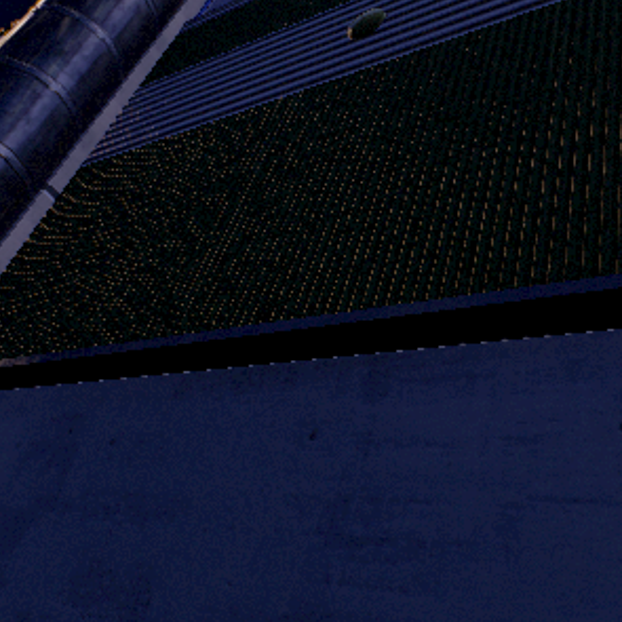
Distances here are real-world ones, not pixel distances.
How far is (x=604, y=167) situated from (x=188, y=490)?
2.78 m

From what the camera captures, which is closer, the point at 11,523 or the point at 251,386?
the point at 251,386

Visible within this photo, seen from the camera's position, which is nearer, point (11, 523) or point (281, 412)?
point (281, 412)

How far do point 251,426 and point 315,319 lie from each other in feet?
2.25

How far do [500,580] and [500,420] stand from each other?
26.3 inches

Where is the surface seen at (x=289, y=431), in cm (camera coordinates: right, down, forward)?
(-8, 61, 353)

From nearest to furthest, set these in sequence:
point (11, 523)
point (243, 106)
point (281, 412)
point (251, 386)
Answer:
point (281, 412) → point (251, 386) → point (11, 523) → point (243, 106)

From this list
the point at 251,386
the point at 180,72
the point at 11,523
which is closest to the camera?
the point at 251,386

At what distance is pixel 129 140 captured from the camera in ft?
25.2

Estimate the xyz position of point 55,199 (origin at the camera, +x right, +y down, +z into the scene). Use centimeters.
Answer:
(-272, -124, 773)

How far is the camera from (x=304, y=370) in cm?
375

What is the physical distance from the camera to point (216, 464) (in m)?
3.69

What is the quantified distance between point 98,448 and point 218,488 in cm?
115

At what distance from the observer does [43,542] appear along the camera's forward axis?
410cm

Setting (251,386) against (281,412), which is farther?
(251,386)

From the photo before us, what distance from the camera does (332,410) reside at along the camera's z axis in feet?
11.3

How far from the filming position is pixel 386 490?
2972mm

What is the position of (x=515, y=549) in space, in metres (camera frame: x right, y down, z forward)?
(0.78, 0.89, 2.48)

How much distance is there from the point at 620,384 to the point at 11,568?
3.48 meters

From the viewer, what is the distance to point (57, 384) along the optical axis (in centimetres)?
517

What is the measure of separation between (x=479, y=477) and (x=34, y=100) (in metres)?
5.03

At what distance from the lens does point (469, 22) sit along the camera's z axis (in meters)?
5.21

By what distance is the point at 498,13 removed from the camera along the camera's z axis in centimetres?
504
